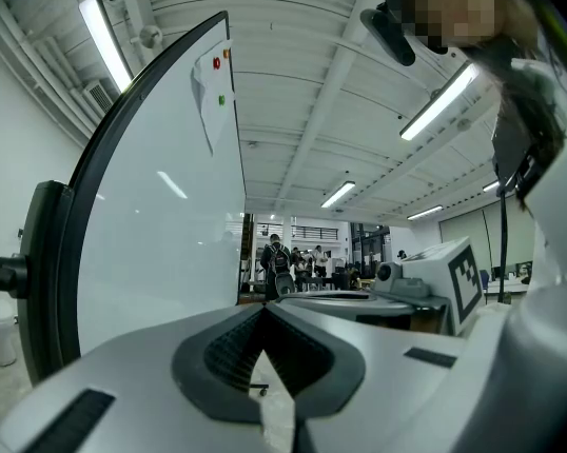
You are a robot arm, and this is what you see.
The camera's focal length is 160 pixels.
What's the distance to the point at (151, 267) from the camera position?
14.8cm
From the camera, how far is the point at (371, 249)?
406.7cm
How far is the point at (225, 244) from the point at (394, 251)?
480.6cm
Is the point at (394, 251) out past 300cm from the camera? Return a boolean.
true
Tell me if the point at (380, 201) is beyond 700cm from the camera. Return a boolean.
false
